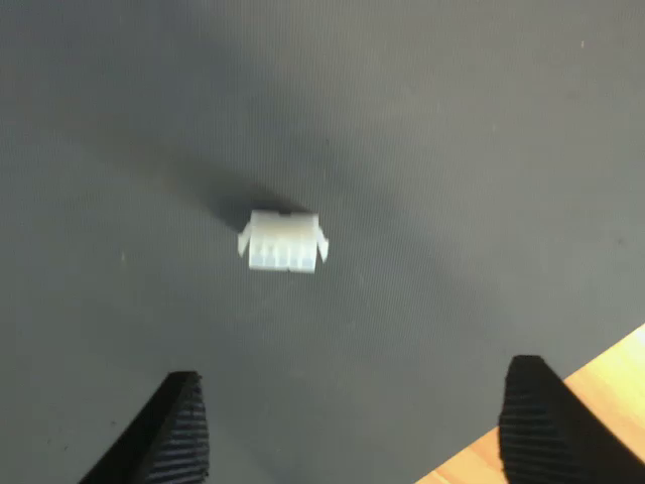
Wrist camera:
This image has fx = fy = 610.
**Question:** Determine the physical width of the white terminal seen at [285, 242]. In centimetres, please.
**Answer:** Looks like 3.1 centimetres.

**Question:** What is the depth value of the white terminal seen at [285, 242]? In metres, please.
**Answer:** Maybe 0.204 metres.

